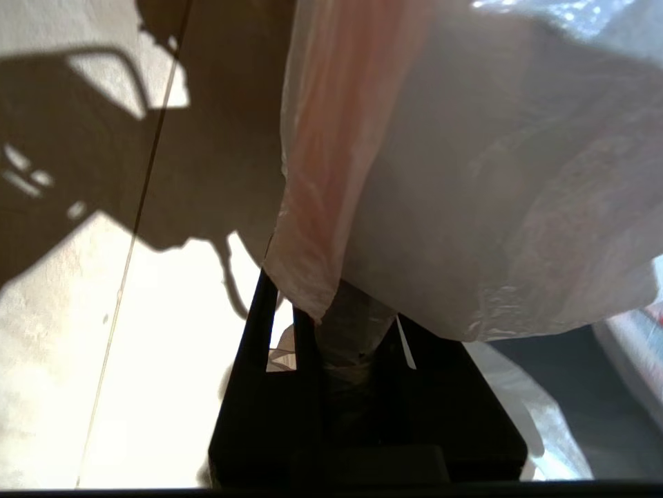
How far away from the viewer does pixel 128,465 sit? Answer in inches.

15.1 inches

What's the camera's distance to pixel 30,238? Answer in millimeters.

314 millimeters

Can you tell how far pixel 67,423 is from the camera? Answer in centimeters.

36.3 centimeters

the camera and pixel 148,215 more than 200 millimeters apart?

yes

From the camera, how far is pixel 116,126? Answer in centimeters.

30.3 centimeters

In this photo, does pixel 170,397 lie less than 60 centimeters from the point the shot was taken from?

yes

